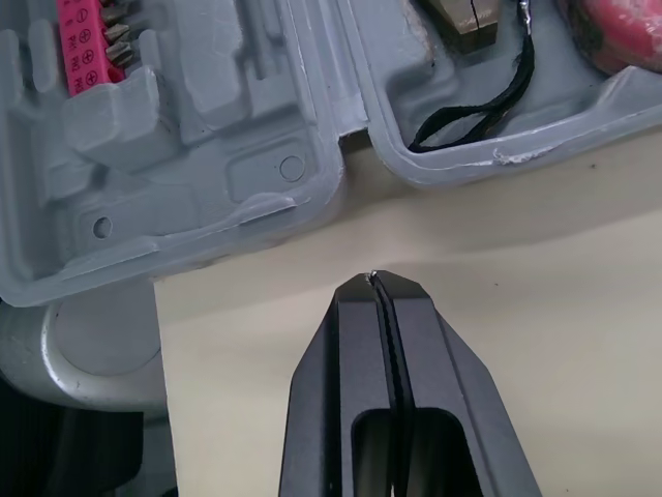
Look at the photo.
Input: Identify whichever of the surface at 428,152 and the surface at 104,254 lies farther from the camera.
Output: surface at 104,254
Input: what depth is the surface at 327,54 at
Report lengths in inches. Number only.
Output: 4.2
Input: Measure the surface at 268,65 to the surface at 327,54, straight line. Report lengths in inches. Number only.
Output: 0.9
